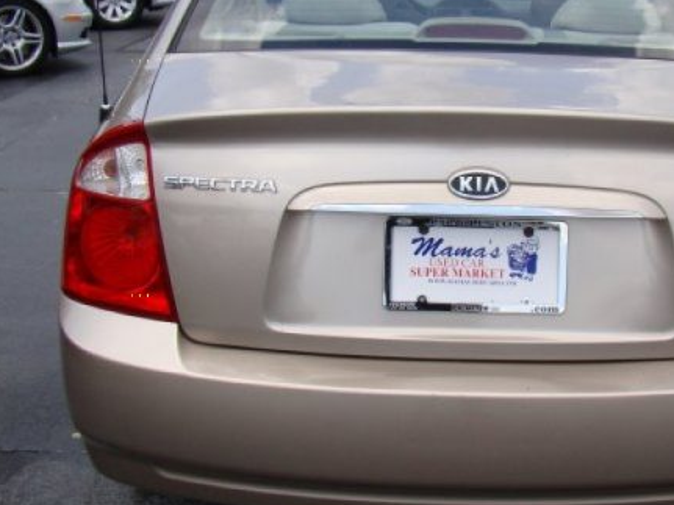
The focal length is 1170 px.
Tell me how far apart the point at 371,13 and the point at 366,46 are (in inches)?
10.3

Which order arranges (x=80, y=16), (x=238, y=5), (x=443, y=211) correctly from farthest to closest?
(x=80, y=16)
(x=238, y=5)
(x=443, y=211)

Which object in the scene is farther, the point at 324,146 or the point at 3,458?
the point at 3,458

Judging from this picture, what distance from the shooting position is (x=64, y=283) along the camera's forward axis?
2611 millimetres

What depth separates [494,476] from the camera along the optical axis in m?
2.29

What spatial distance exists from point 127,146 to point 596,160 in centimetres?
96

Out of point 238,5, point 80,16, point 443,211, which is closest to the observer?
point 443,211

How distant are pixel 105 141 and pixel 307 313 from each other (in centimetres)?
58

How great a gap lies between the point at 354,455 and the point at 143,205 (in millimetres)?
662

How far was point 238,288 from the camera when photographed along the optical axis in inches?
92.7

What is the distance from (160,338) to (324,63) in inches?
28.4

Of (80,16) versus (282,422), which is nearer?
(282,422)

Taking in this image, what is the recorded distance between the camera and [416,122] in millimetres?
2307

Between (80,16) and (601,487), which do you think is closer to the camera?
(601,487)

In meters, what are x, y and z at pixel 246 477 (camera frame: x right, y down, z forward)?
(-0.18, 0.45, 2.40)

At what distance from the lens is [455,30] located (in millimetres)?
2854

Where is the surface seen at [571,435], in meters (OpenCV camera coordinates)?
(0.46, 0.36, 2.26)

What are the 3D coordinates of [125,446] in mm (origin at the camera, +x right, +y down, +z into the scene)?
(-432, 399, 2476)

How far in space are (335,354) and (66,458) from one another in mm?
1463

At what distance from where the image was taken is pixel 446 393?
2267 mm

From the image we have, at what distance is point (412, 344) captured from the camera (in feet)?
7.62

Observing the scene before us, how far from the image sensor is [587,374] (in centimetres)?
229

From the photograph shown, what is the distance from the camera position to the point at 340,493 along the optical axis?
2.37 m
